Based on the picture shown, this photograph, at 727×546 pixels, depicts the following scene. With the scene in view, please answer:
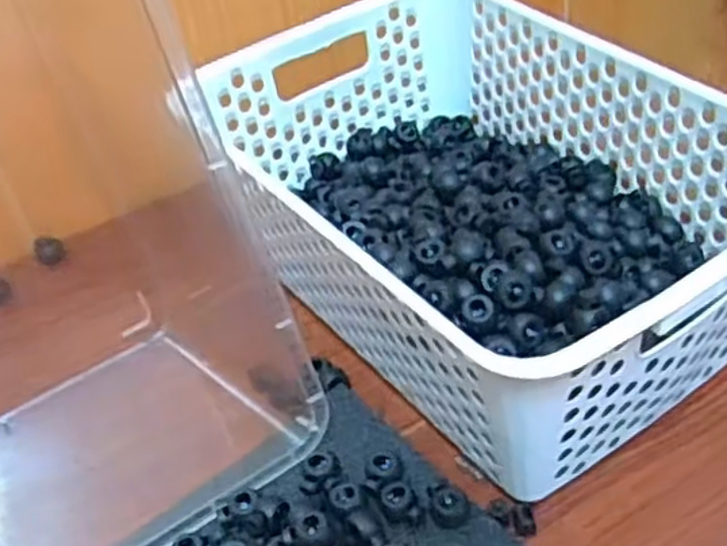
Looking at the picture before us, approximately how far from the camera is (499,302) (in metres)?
0.387

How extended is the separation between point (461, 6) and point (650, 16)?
0.266 metres

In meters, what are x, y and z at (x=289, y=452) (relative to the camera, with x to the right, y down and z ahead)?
(-0.035, 0.087, 0.421)

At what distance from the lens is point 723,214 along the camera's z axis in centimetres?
44.9

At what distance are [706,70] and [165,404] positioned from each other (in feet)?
1.983

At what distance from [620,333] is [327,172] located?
27.5cm

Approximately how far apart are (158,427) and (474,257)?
0.663 feet

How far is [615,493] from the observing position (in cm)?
39.7

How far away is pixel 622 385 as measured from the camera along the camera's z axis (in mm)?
362

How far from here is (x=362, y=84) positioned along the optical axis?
578mm

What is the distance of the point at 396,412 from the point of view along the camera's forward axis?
18.05 inches

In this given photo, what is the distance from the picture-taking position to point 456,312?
389 mm

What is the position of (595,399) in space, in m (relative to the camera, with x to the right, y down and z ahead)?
(0.098, 0.054, 0.361)

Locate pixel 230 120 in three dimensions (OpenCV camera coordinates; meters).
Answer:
(-0.076, -0.086, 0.534)

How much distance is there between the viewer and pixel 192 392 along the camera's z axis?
48.9cm

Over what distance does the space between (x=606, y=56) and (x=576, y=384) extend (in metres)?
0.217

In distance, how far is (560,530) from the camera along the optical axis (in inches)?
15.16
